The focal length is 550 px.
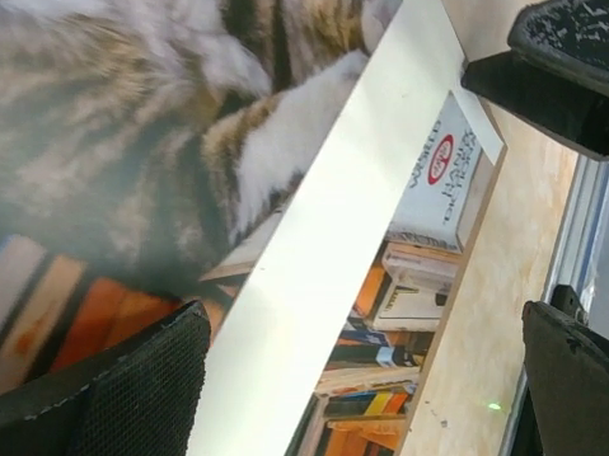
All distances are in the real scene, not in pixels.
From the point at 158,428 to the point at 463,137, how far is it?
202 mm

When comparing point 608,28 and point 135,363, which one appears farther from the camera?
point 608,28

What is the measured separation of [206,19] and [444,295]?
0.166 metres

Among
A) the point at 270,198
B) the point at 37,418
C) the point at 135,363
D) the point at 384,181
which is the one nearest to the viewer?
the point at 37,418

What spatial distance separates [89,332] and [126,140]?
0.046 m

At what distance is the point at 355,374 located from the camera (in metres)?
0.210

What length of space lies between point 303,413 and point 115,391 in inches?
4.12

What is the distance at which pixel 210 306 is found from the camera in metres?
0.158

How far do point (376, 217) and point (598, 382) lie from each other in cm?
12.8

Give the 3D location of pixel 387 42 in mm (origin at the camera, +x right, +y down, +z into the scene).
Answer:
(32, -72, 212)

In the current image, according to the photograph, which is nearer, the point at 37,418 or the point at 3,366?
the point at 37,418

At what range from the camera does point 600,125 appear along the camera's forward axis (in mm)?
249

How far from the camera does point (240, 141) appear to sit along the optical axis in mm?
163

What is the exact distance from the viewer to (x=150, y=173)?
14.3cm

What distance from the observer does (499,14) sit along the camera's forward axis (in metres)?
0.284

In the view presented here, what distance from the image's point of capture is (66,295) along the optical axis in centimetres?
12.9

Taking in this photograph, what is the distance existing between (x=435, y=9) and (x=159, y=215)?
0.160 metres

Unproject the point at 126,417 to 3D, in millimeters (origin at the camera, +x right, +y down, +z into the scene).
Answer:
(-32, 34, 101)

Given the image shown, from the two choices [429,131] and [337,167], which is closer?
[337,167]

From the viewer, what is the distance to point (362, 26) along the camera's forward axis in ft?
0.656

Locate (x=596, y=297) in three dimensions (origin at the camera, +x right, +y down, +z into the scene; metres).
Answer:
(0.256, 0.061, 0.453)

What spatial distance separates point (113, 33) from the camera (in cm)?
13.3

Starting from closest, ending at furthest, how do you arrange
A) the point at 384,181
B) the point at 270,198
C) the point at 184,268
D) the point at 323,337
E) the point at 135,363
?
the point at 135,363 → the point at 184,268 → the point at 270,198 → the point at 323,337 → the point at 384,181
